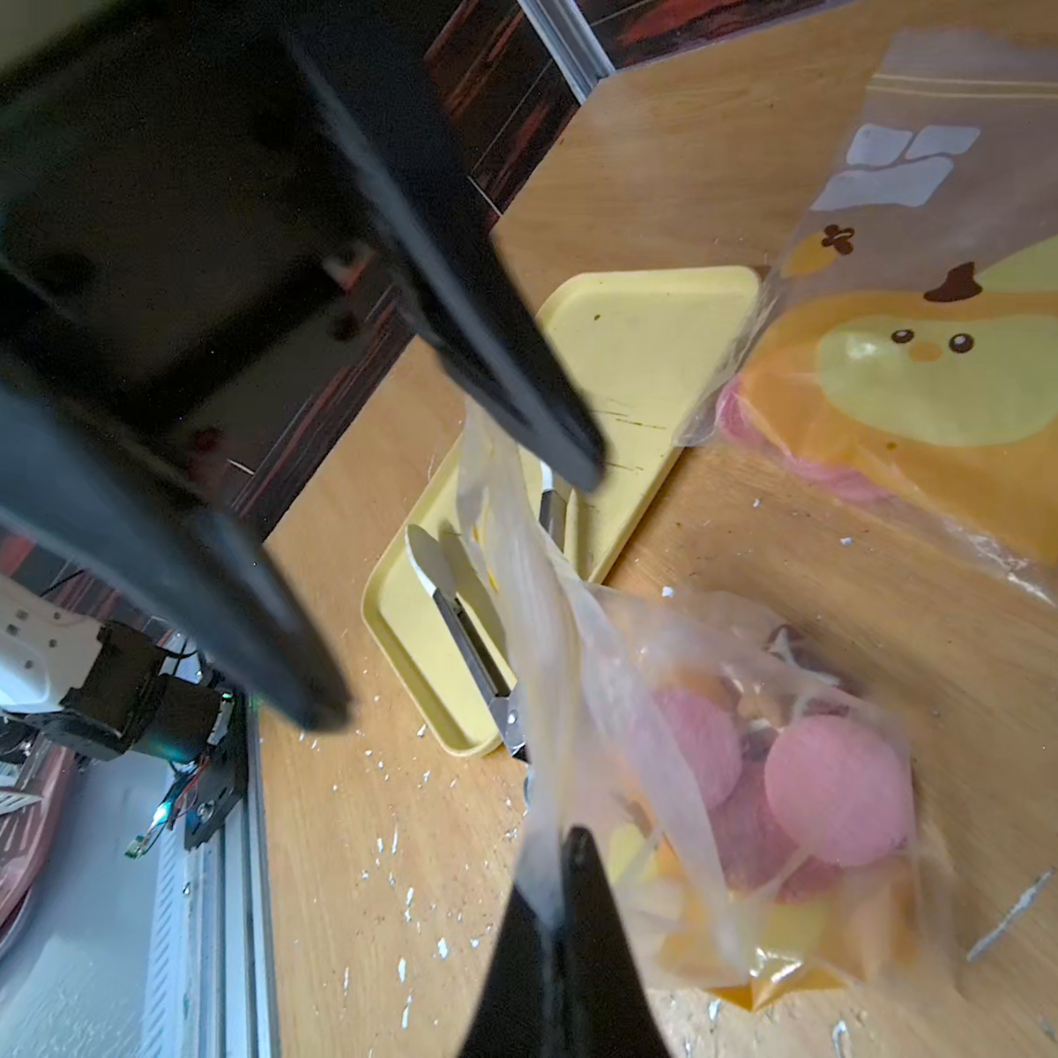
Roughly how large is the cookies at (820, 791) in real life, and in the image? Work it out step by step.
True size ≈ 4.2 cm
Edges: (767, 798), (910, 780)
Apparent size = √((910 - 767)² + (798 - 780)²) = 144 px
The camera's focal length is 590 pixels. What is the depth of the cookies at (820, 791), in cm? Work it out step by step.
Depth = focal length · true size / apparent size = 590 · 4.2 / 144 = 17.2 cm
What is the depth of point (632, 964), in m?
0.069
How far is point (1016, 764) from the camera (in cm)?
16.9
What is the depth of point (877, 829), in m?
0.172
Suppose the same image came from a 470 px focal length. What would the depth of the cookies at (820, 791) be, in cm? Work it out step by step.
Depth = focal length · true size / apparent size = 470 · 4.2 / 144 = 13.7 cm
